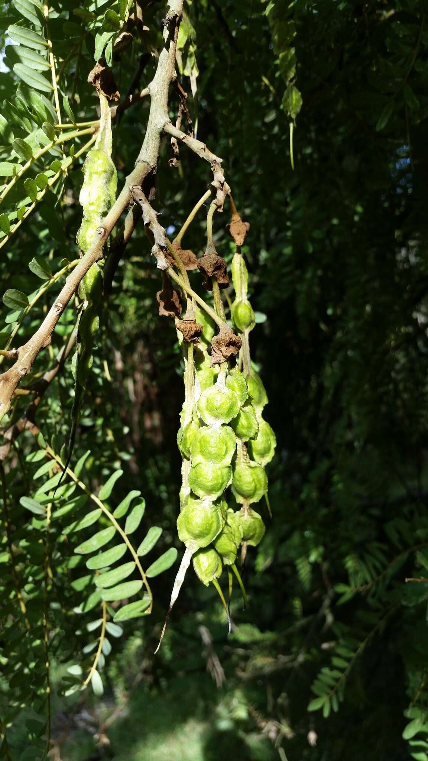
How big is the depth gap between the thin green stem at pixel x=100, y=645 and the hanging seed pod chain at pixel x=214, y=405?
5.0 inches

is the camera less than 5 inches away from pixel x=73, y=488
Yes or no?
no

Can you tell how far pixel x=424, y=33 is from the camera?
12.0 inches

Need the camera-distance difference: pixel x=32, y=594 minus pixel x=106, y=197.
4.7 inches

